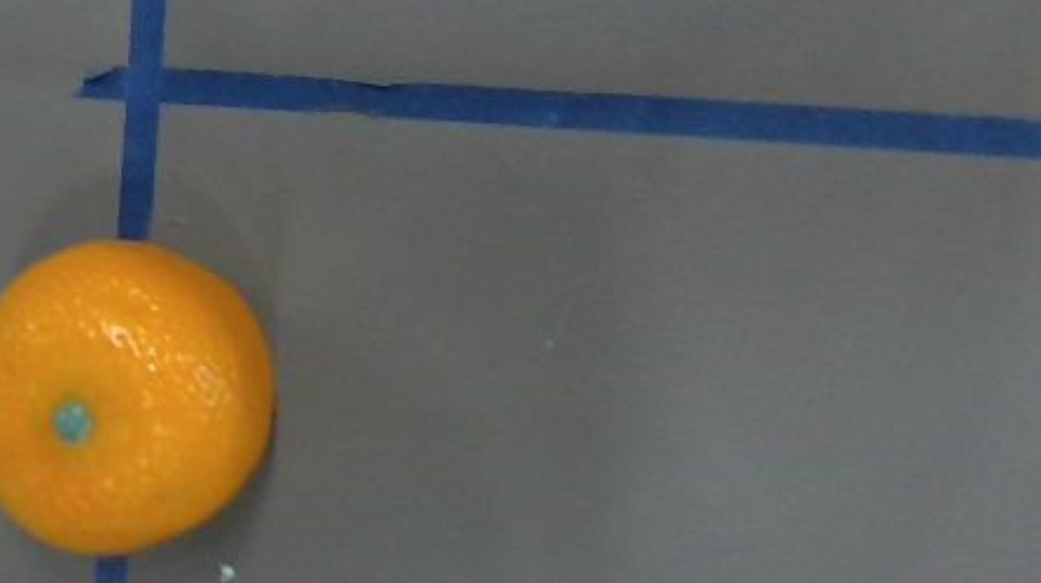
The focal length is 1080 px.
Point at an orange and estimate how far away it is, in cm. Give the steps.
Pixel: (115, 381)
Opposite edges: (47, 257), (184, 531)
Size in the image = √((184 − 47)² + (531 − 257)²) = 306 px
Real size ≈ 7.3 cm
Distance from the camera = focal length × real size / size in the image = 1080 × 7.3 / 306 = 25.8 cm
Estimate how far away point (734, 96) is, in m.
0.28
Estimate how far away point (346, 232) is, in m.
0.29
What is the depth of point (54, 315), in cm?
25.1
